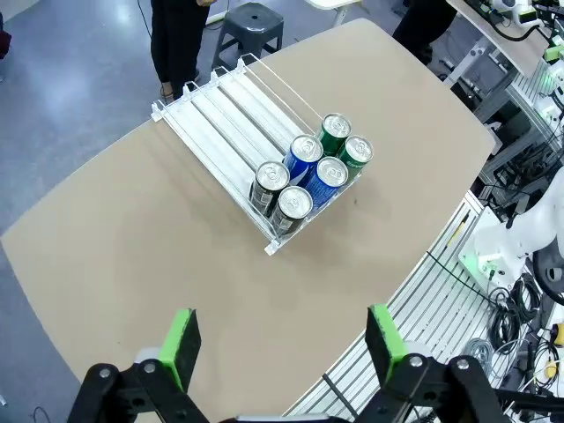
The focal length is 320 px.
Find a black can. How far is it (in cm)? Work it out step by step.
Pixel: (273, 175)
Edges: (255, 179), (280, 193)
Size in pixels = sqrt((280 - 255)**2 + (193 - 179)**2) = 29 px
True size ~ 4.2 cm
Depth = focal length * true size / size in pixels = 320 * 4.2 / 29 = 46.3 cm
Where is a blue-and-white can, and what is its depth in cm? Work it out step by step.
Pixel: (306, 149)
Edges: (289, 150), (311, 167)
Size in pixels = sqrt((311 - 289)**2 + (167 - 150)**2) = 28 px
True size ~ 4.4 cm
Depth = focal length * true size / size in pixels = 320 * 4.4 / 28 = 50.3 cm
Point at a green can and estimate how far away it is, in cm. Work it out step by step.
Pixel: (355, 153)
Edges: (341, 147), (363, 167)
Size in pixels = sqrt((363 - 341)**2 + (167 - 147)**2) = 30 px
True size ~ 4.8 cm
Depth = focal length * true size / size in pixels = 320 * 4.8 / 30 = 51.2 cm
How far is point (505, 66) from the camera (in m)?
2.665
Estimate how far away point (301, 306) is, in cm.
54.5
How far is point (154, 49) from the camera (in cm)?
126.1
